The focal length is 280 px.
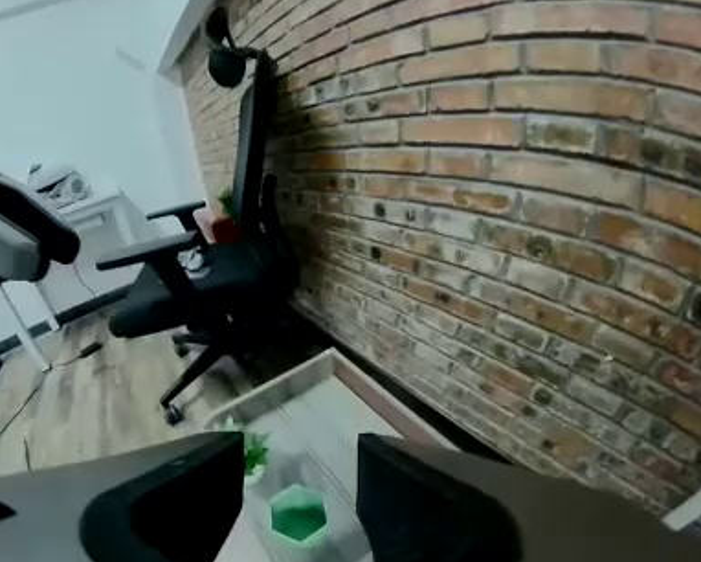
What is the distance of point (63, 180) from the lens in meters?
0.957

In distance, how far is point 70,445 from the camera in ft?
2.064

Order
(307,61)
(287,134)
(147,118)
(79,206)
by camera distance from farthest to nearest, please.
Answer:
(147,118), (79,206), (287,134), (307,61)

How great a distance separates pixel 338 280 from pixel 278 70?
69.5cm

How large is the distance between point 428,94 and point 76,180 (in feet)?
5.625

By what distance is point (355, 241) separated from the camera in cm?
78.3

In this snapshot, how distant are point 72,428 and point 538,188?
161.3 centimetres

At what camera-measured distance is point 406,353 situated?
31.09 inches

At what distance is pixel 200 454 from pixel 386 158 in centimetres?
64.5

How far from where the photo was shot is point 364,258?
784mm

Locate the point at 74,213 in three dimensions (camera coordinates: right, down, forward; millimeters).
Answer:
(-1265, -344, 910)

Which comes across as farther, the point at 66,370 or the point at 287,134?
the point at 66,370

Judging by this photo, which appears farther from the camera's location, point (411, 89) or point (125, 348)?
point (125, 348)

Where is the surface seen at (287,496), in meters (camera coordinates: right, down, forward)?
(-0.069, 0.264, 0.279)

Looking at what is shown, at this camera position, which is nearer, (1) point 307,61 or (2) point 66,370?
(1) point 307,61

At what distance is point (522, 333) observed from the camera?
51.3cm

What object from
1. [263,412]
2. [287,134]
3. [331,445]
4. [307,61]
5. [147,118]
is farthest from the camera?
[147,118]

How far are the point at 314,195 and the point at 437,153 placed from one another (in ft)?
1.402

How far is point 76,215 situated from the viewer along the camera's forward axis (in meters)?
0.920

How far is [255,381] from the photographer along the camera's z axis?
982mm

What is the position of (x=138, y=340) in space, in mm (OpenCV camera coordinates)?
(-1140, 317, 1222)

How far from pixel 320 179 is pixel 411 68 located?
398 mm

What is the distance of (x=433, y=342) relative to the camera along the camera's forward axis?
0.698 m
